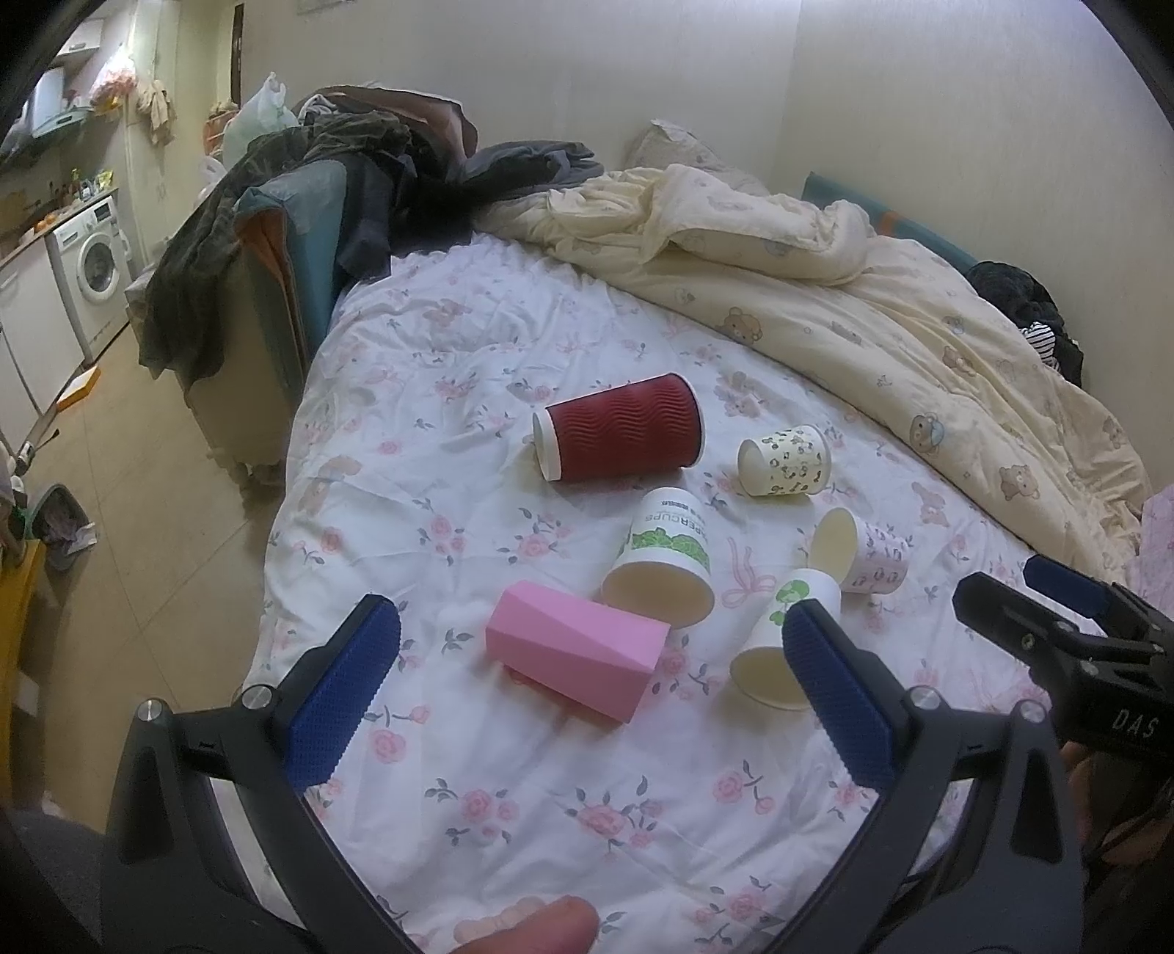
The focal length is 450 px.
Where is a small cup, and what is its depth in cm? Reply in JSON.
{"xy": [658, 577], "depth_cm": 26.0}
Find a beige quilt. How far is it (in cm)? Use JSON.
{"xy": [870, 316], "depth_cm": 58.9}
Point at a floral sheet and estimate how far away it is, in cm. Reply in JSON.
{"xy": [475, 796], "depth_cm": 18.7}
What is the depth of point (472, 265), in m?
0.66
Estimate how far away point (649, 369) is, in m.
0.52
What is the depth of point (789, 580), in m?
0.28
